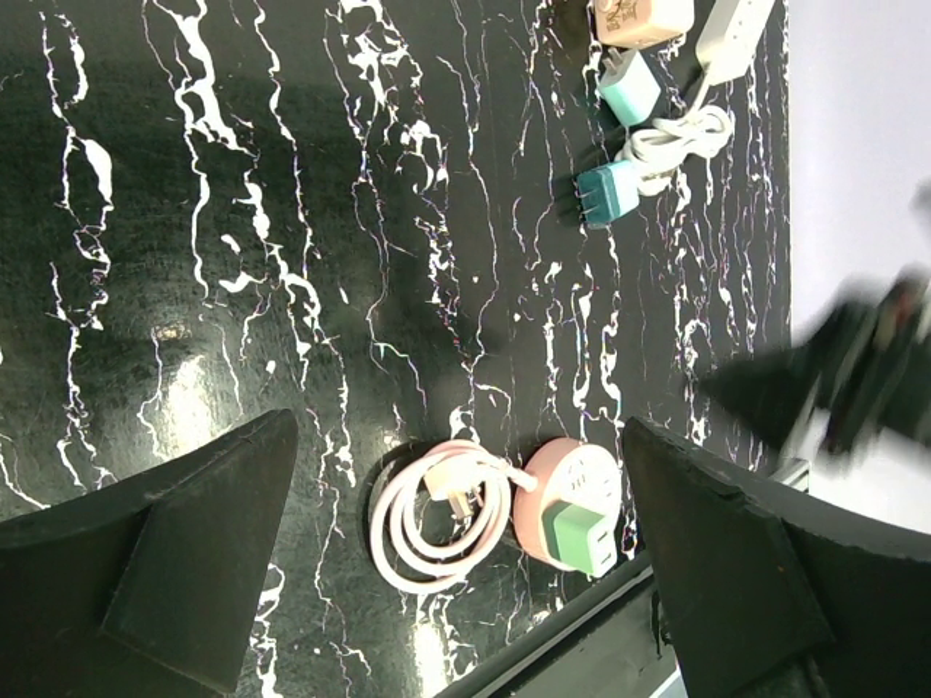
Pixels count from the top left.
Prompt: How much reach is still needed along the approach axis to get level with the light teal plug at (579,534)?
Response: 76 mm

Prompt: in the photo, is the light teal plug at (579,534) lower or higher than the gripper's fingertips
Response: lower

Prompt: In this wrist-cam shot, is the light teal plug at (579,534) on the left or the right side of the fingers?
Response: right

